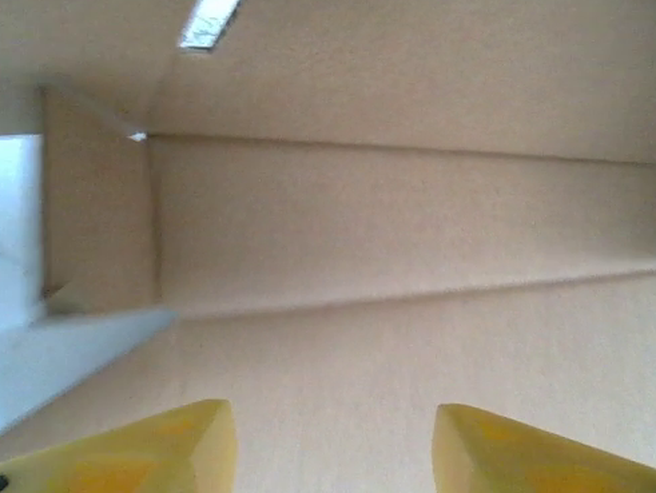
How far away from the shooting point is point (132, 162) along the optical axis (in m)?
0.155

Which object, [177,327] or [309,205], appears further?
[309,205]

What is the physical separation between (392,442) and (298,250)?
0.246 ft

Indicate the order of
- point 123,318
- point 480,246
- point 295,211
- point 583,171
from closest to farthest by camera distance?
point 123,318
point 295,211
point 480,246
point 583,171

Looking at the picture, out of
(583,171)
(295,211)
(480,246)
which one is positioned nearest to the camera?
(295,211)

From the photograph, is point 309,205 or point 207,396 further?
point 309,205

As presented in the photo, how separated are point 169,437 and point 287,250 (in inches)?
4.04

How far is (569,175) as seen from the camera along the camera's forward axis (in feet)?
0.754

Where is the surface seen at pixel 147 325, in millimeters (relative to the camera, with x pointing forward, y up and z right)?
(153, -23, -53)

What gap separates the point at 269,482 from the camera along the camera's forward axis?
0.531 ft

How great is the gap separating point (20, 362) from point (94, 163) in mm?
58

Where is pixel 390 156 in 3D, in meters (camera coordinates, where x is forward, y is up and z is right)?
(0.194, 0.033, 0.023)

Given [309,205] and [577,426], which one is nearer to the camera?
[309,205]

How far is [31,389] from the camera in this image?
139 mm

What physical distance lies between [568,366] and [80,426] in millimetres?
186

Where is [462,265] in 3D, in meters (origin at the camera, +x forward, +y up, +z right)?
(0.202, -0.007, 0.052)

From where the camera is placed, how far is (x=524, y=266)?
21.4cm

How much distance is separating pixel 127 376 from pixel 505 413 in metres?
0.141

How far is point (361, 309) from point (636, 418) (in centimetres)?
14.8

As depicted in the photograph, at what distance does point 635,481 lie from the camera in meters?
0.064

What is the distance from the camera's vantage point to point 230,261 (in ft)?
0.543

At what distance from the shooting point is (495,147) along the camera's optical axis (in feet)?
0.696

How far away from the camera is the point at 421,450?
0.185 meters
